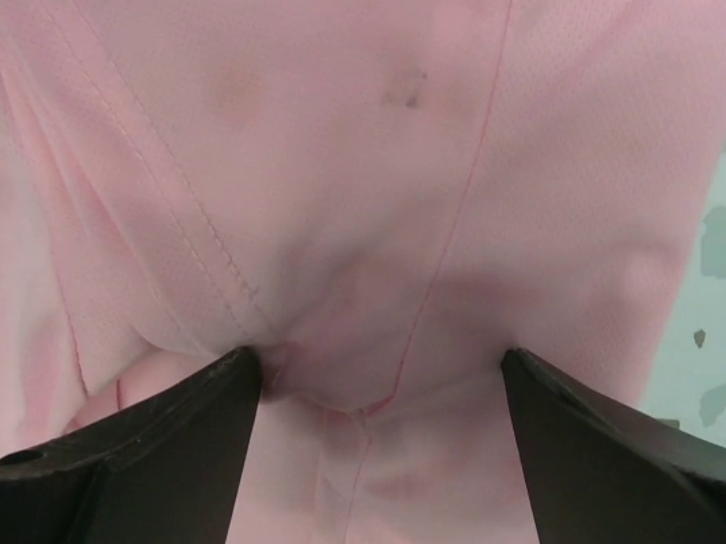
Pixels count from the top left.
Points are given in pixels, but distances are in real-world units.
Measure the straight-line distance from the spot at (486, 541) to the spot at (518, 311). Tell me briefly.
roughly 0.080 meters

Is the spot at (518, 311) in excess of 0.23 meters from the lens?
no

Along the viewing direction, how far away is the spot at (247, 211)? Tell me briefly.
About 0.135 meters.

Can you tell if the spot at (605, 374) is more than 0.06 meters away from the camera?
yes

Estimate how far the spot at (247, 211) lies from the spot at (679, 130) in the physical scene. Tell me briefly.
Looks like 0.108 meters.

The spot at (679, 130) — depth? Tell me briefly.
I'd say 0.127 meters.

Quick one: depth of the spot at (691, 39)? Tell me briefly.
That's 0.122 meters.

